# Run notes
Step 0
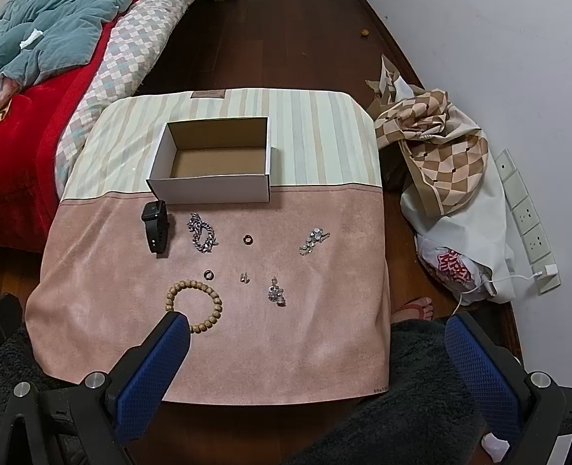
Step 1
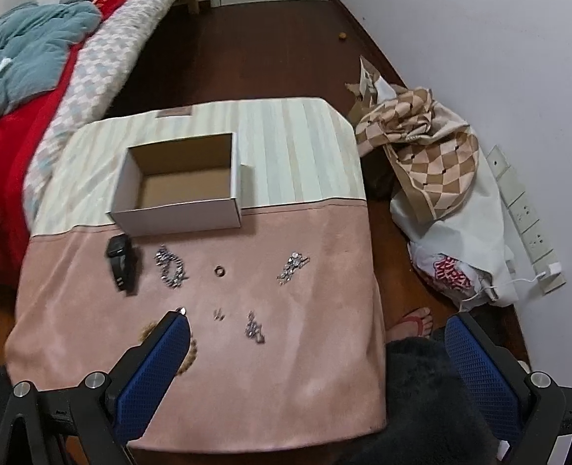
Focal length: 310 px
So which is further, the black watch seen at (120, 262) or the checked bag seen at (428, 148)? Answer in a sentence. The farther one is the checked bag.
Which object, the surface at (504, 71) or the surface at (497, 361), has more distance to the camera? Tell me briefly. the surface at (504, 71)
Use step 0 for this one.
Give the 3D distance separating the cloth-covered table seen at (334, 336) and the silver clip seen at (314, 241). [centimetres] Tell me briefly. Close to 14.0 centimetres.
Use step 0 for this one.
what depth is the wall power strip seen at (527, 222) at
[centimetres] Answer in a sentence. The camera is 66.7 centimetres from the wall power strip seen at (527, 222).
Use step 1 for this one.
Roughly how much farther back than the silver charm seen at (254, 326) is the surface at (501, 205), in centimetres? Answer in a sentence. My estimate is 35.7 centimetres.
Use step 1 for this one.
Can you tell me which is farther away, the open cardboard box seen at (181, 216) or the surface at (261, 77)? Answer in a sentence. The surface at (261, 77) lies farther out.
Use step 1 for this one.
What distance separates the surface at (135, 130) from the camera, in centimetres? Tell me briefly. About 52.7 centimetres.
